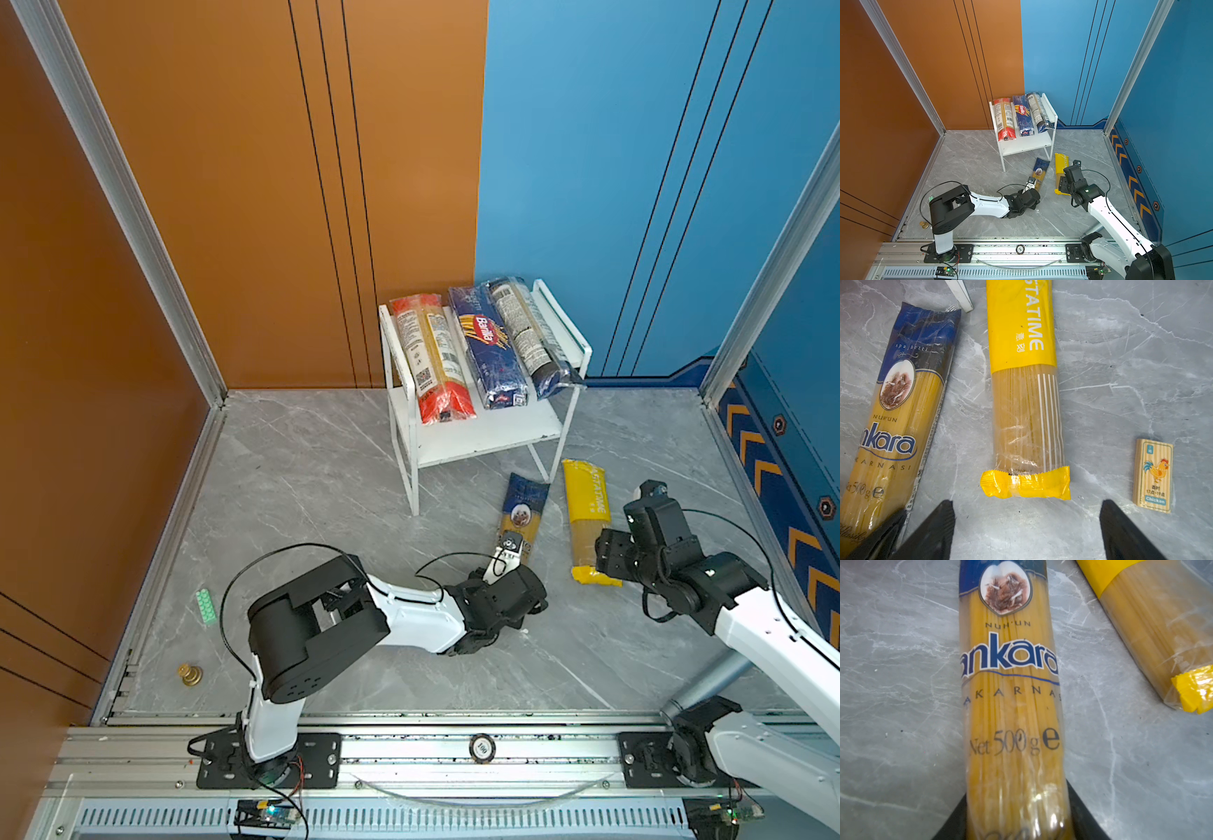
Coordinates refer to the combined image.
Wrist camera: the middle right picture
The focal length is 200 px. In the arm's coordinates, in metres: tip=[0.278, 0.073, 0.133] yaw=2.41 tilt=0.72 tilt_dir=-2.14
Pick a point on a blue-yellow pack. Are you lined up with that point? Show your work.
Blue-yellow pack: pixel (893, 440)
Going straight down, the gripper lands at: (1041, 481)
Offset right in the picture ≈ -0.155 m
Offset up in the picture ≈ 0.036 m
Picture right, in the arm's axes = (cos(yaw), sin(yaw)) = (cos(2.41), sin(2.41)) = (-0.744, 0.668)
Picture up, in the arm's axes = (-sin(yaw), cos(yaw)) = (-0.668, -0.744)
Move = offset right × picture right + offset up × picture up = -0.155 × (-0.744, 0.668) + 0.036 × (-0.668, -0.744) = (0.091, -0.130) m
New position = tip + move = (0.278, 0.073) + (0.091, -0.130) = (0.369, -0.057) m
Distance to move = √(0.091² + (-0.130)²) = 0.159 m
Lined up (within 0.02 m)? 0.159 ≥ 0.02, so no
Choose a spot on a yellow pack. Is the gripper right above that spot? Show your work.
Yellow pack: pixel (1023, 380)
Going straight down, the gripper lands at: (1041, 481)
Offset right in the picture ≈ -0.017 m
Offset up in the picture ≈ 0.092 m
Picture right, in the arm's axes = (cos(yaw), sin(yaw)) = (cos(2.41), sin(2.41)) = (-0.744, 0.668)
Picture up, in the arm's axes = (-sin(yaw), cos(yaw)) = (-0.668, -0.744)
Move = offset right × picture right + offset up × picture up = -0.017 × (-0.744, 0.668) + 0.092 × (-0.668, -0.744) = (-0.049, -0.080) m
New position = tip + move = (0.278, 0.073) + (-0.049, -0.080) = (0.229, -0.007) m
Distance to move = √((-0.049)² + (-0.080)²) = 0.094 m
Lined up (within 0.02 m)? 0.094 ≥ 0.02, so no
